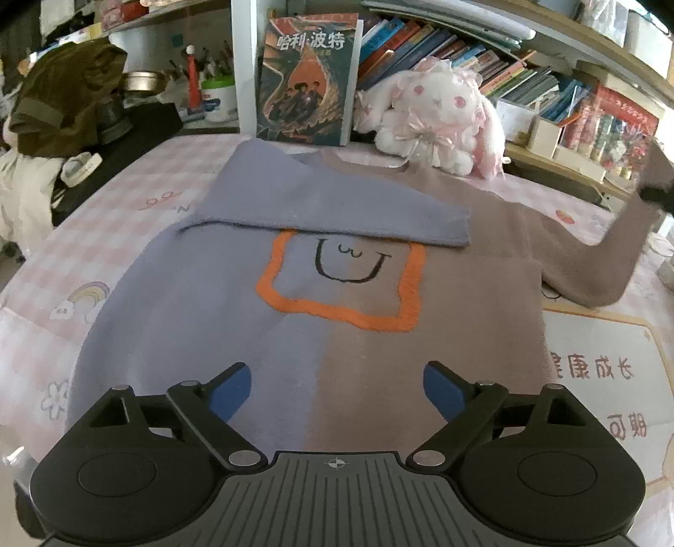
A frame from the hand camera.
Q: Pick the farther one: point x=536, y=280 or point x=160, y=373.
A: Point x=536, y=280
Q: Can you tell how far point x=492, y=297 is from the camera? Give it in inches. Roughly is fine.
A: 10 inches
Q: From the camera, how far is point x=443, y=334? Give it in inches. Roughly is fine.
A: 9 inches
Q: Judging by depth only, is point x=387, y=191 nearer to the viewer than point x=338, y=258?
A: Nope
